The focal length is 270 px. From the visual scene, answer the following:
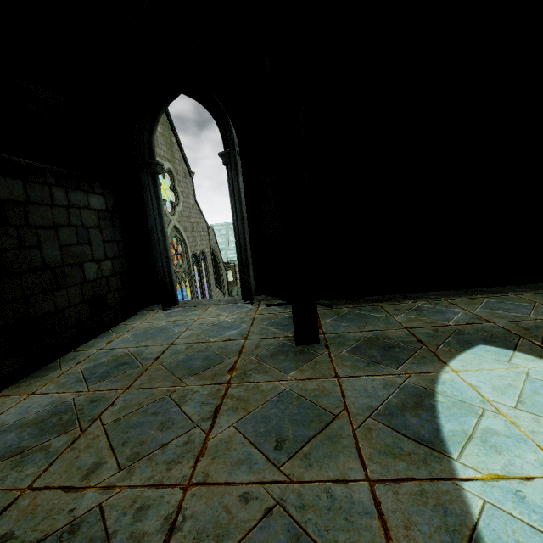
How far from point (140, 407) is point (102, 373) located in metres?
1.21

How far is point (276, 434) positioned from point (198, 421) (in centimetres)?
75

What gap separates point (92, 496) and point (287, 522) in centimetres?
134

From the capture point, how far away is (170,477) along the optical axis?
1924 millimetres

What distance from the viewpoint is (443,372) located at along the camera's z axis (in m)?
2.83

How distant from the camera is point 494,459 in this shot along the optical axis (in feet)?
5.93

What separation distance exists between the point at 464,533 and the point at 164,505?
5.64 ft

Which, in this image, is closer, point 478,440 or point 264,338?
point 478,440

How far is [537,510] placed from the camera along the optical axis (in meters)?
1.48

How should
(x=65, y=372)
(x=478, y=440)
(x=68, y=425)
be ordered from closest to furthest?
(x=478, y=440) < (x=68, y=425) < (x=65, y=372)

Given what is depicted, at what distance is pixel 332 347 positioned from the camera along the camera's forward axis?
3.66m

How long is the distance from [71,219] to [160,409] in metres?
3.83

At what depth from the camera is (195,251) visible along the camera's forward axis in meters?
24.4

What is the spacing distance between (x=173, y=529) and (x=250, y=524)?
45 centimetres

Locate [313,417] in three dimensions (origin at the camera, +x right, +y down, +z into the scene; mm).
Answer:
(366, 1276, 2367)

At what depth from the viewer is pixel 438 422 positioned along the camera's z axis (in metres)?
2.18

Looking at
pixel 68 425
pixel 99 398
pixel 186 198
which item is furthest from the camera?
pixel 186 198

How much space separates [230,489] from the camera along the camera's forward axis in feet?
5.85

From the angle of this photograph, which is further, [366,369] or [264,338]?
[264,338]

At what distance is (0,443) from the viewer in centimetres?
245

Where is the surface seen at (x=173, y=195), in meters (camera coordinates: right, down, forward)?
(-7.86, -6.09, 21.78)

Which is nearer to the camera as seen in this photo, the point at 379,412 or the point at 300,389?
the point at 379,412

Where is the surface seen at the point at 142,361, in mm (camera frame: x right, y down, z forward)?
(-1816, 1265, 3836)
